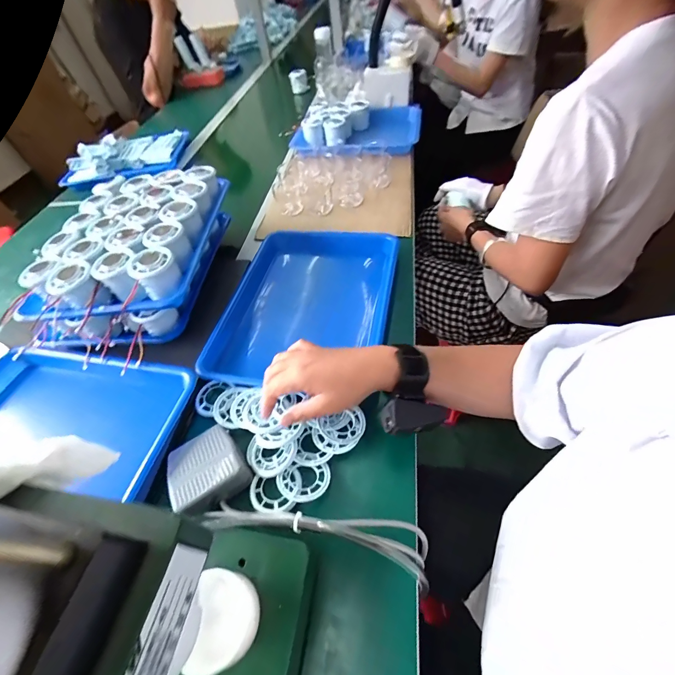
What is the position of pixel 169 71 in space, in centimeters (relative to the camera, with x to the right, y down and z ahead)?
(-70.3, -111.3, 138.8)

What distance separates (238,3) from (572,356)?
2677mm

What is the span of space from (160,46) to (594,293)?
1.71 metres

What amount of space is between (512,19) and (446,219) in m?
0.92

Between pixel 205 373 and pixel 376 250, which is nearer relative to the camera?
pixel 205 373

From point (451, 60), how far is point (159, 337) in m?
1.42

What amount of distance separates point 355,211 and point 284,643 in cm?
68.3

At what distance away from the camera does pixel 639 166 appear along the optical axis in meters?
0.47

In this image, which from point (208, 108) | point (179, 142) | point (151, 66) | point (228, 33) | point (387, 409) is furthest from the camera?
point (228, 33)

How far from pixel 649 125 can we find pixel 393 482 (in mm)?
596

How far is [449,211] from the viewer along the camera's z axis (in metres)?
0.78

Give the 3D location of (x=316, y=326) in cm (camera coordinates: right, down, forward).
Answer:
(-4.8, -2.6, 78.2)

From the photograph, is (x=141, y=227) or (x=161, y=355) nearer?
(x=141, y=227)

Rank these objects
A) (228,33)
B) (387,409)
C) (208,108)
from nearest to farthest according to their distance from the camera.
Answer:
(387,409), (208,108), (228,33)

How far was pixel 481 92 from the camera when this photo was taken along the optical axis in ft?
4.64

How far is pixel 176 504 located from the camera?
34.0cm

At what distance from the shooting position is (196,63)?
4.840 feet

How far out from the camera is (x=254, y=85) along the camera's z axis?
1755 millimetres

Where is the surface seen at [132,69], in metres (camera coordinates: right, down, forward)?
(-0.899, -1.172, 1.453)

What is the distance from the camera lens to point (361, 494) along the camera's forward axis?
379 mm

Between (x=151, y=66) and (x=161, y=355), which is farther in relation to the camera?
(x=151, y=66)

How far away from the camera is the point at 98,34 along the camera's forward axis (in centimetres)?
135.5

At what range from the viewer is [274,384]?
1.129 feet
